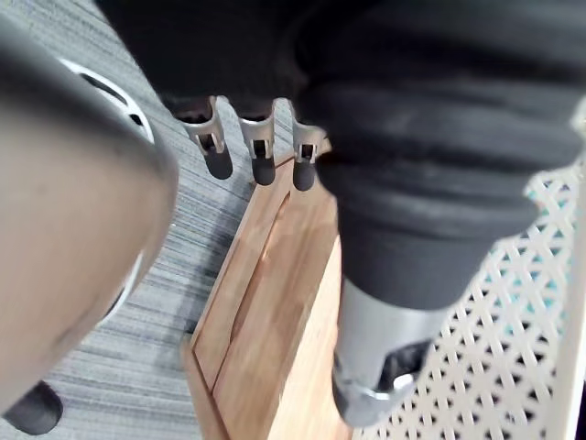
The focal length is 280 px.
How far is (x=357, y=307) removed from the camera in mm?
65

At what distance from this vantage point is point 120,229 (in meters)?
0.123

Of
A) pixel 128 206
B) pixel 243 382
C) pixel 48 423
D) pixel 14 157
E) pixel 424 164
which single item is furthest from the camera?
pixel 48 423

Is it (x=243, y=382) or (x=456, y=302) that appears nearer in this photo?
(x=456, y=302)

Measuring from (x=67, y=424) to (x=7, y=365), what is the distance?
588mm

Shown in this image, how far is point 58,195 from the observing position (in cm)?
8.8

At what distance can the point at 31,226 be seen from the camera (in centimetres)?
8.0

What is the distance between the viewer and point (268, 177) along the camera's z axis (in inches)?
7.68

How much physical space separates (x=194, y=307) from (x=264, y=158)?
0.494 meters

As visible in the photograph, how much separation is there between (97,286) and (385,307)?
11.9cm

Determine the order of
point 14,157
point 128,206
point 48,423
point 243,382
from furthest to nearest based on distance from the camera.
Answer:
point 48,423 → point 243,382 → point 128,206 → point 14,157

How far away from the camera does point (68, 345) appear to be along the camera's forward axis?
117mm

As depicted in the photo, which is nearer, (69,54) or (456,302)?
(456,302)

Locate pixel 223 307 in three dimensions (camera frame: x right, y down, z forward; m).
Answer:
(-0.124, 0.126, 0.454)

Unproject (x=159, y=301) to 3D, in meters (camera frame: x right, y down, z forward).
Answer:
(-0.276, 0.139, 0.549)

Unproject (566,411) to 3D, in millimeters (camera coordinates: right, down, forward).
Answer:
(127, 86, 130)

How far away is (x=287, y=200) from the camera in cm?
41.6

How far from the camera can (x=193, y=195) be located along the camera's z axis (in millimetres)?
582

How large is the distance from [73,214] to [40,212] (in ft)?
0.042

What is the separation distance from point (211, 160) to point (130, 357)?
1.726 feet

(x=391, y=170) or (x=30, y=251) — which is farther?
(x=30, y=251)

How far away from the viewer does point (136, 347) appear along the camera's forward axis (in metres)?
0.531

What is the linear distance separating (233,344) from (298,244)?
155 millimetres
